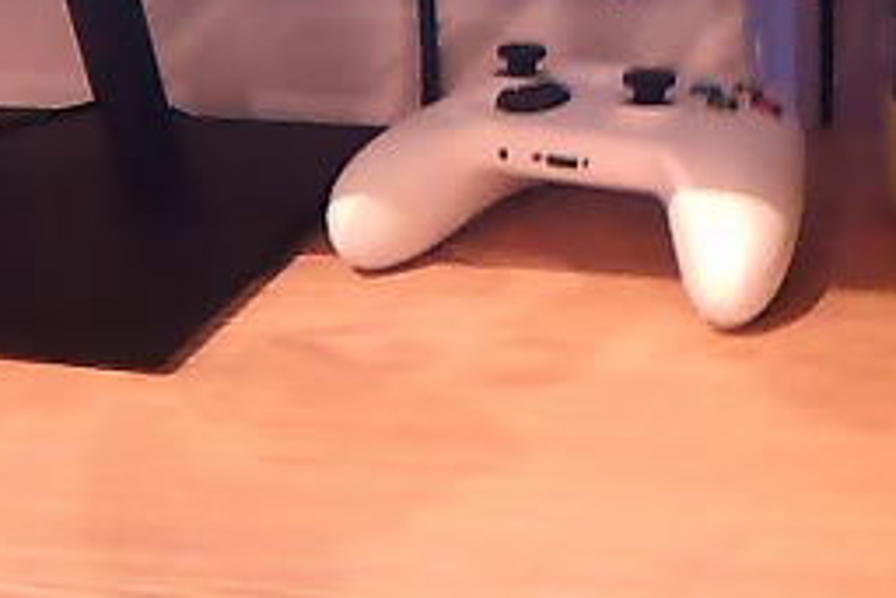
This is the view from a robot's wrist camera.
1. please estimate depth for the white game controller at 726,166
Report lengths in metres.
0.482
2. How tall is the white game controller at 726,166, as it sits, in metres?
0.046
